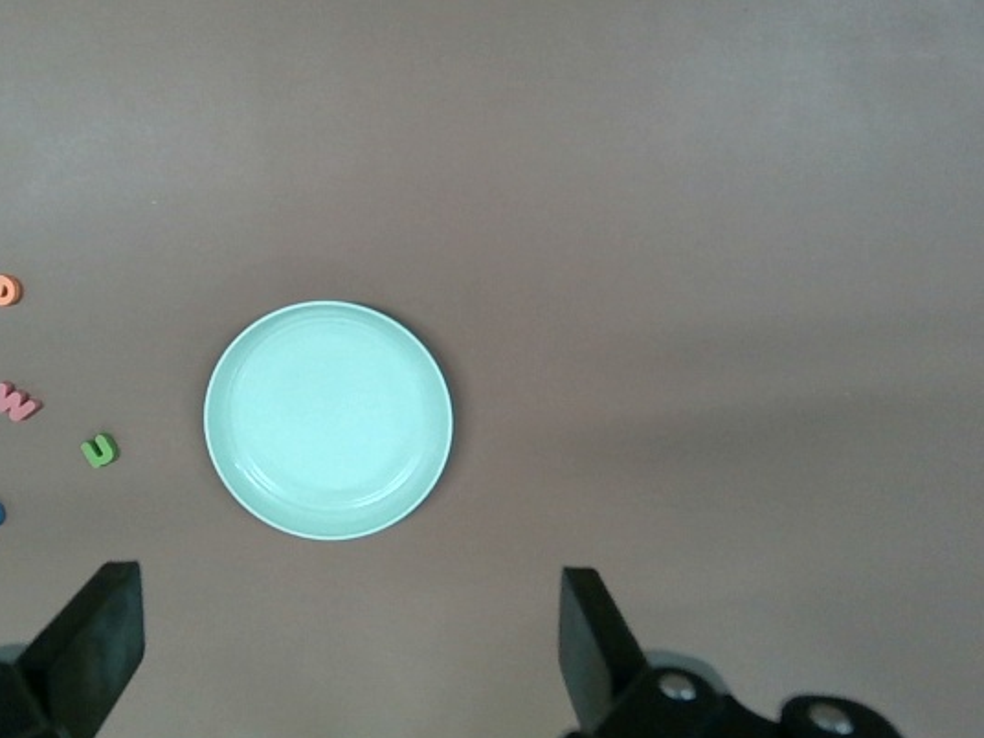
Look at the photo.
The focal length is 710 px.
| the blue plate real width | 7.8 in |
